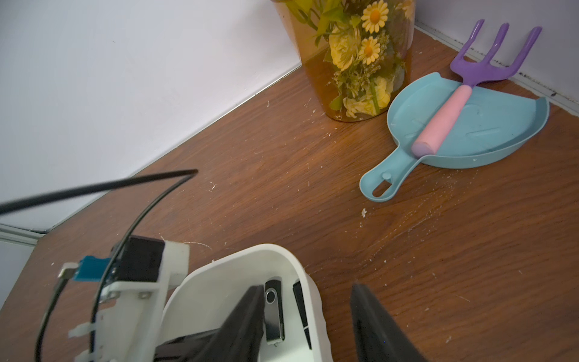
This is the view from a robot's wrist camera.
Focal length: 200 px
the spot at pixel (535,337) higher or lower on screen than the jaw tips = lower
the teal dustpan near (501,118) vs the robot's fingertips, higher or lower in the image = higher
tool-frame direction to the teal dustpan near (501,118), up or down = up
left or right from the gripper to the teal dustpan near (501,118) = right
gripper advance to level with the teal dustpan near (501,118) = 17 centimetres
